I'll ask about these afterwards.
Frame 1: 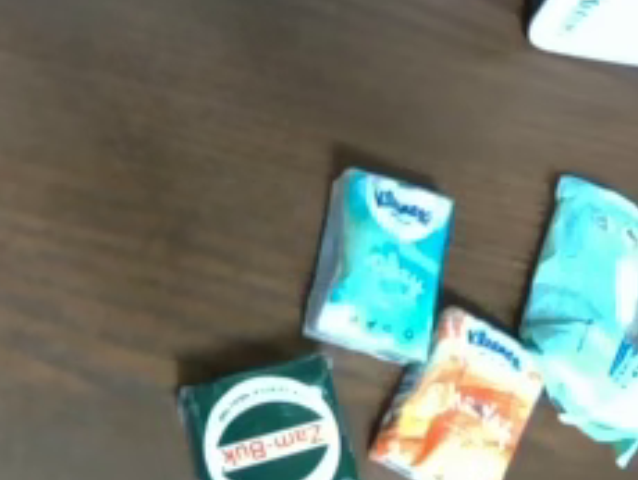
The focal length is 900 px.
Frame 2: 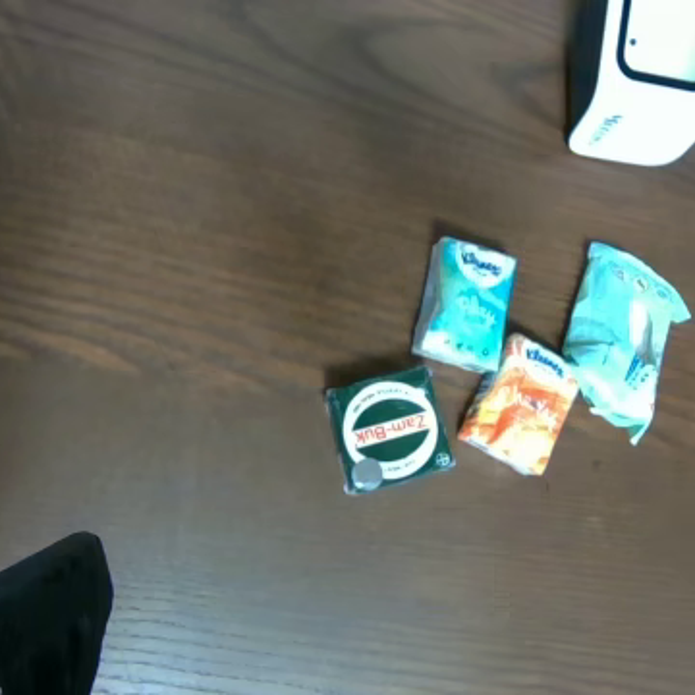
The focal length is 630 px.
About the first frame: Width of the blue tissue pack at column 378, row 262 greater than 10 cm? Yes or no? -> no
